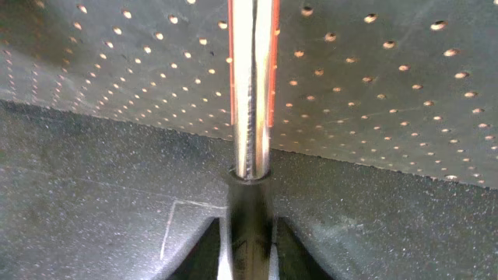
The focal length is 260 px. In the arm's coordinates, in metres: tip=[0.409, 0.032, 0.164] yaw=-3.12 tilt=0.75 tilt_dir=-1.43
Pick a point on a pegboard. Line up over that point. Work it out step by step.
Pegboard: at (386, 101)
Where the gripper would land: (248, 220)
Gap right in the picture ≈ 0.075 m
Gap up in the picture ≈ 0.068 m
Picture right, in the arm's axes = (cos(yaw), sin(yaw)) = (cos(-3.12), sin(-3.12)) = (-1.000, -0.022)
Picture up, in the arm's axes = (-sin(yaw), cos(yaw)) = (0.022, -1.000)
Move = gap right · picture right + gap up · picture up = 0.075 · (-1.000, -0.022) + 0.068 · (0.022, -1.000) = (-0.074, -0.070) m
Target = tip + move = (0.409, 0.032) + (-0.074, -0.070) = (0.335, -0.038) m
Distance to move = √((-0.074)² + (-0.070)²) = 0.102 m
Lined up to begin with (within 0.02 m)? 0.102 ≥ 0.02, so no
